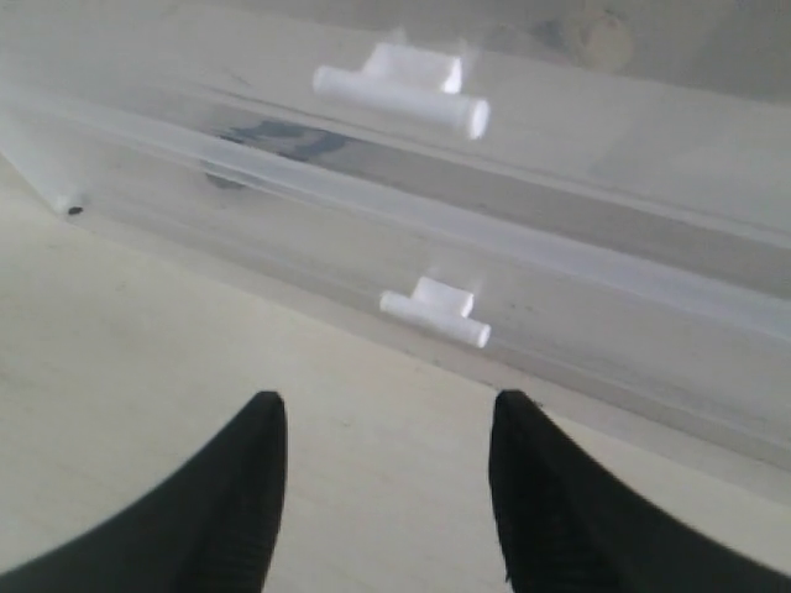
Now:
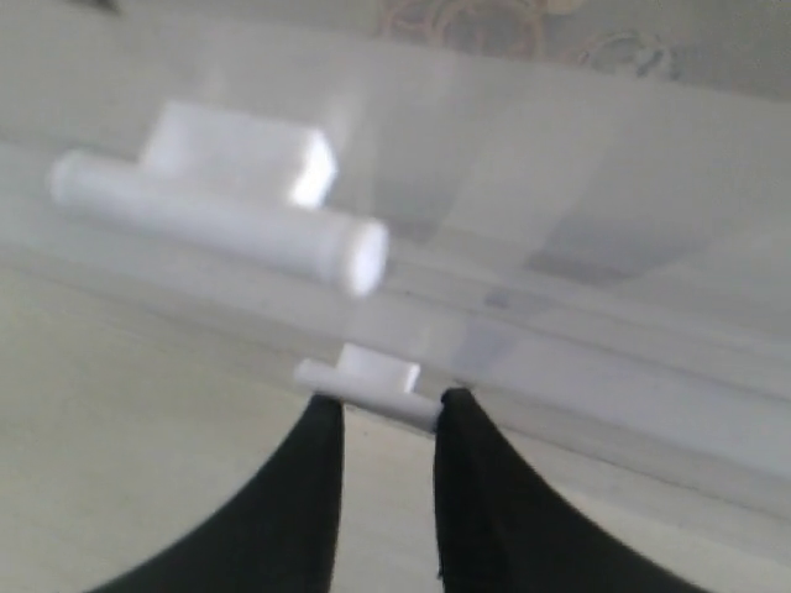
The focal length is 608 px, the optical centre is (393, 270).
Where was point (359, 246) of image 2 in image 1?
[475, 111]
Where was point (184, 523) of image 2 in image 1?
hidden
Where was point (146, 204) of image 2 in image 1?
[365, 89]
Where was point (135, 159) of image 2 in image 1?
[359, 69]
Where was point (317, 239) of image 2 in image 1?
[455, 105]
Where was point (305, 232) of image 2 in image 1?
[449, 102]
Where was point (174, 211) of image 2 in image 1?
[380, 93]
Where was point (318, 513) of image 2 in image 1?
on the gripper
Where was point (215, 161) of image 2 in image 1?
[402, 71]
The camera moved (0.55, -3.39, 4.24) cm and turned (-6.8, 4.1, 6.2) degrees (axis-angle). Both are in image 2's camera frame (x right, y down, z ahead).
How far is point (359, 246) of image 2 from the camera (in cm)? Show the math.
Match in image 1: (475, 111)
Lens distortion: small
With the camera's turn undone = (475, 111) rotated by (6.8, -4.1, -6.2) degrees = (411, 26)
Disparity in y = 26 - 246 = -220 px
Pixels from centre = 26 - 270 = -244 px
Depth = (focal length * move down - pixels from centre * move ahead) / disparity = (608 * (-3.39) - (-244) * 4.24) / (-220) = (-2061.12 - (-1034.56)) / (-220) = -1026.56 / (-220) = 4.7 cm
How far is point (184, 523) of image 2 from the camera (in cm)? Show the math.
Match in image 1: hidden, so can't triangulate
Estimated depth ~ 15.0 cm
